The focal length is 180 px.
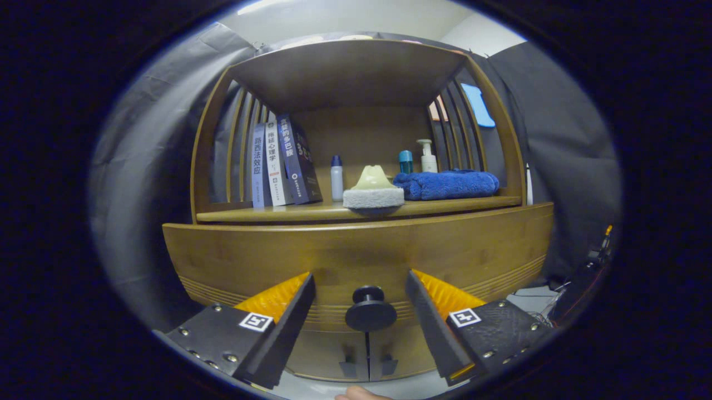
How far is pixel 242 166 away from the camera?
34.4cm

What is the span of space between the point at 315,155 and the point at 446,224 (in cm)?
49.1

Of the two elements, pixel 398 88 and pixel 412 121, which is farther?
pixel 412 121

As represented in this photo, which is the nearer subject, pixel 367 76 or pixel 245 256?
pixel 245 256

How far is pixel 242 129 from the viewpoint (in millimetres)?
328

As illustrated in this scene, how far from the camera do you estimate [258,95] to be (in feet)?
1.192

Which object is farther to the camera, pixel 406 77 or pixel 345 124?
pixel 345 124

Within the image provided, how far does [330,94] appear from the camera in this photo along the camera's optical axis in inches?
17.23

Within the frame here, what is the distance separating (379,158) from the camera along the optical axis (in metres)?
0.549

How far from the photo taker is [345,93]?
439 millimetres

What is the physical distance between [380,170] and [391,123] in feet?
1.413

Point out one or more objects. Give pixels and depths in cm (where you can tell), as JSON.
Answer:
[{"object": "pump bottle", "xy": [428, 156], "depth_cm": 46.7}, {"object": "countertop", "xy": [445, 206], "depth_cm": 20.0}, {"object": "small bottle", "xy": [337, 178], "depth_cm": 45.9}, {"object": "folded blue towel", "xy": [446, 184], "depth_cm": 25.7}, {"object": "round dark knob", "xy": [370, 311]}, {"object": "teal-capped jar", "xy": [406, 161], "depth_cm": 45.5}]

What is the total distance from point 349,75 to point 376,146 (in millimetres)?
271

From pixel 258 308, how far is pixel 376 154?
0.547 meters

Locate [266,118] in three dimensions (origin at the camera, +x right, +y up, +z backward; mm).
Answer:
(-280, 309, -432)

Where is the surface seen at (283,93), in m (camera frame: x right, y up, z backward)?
(-0.218, 0.377, -0.387)

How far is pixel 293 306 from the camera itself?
9.2 centimetres

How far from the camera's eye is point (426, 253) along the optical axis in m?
0.166
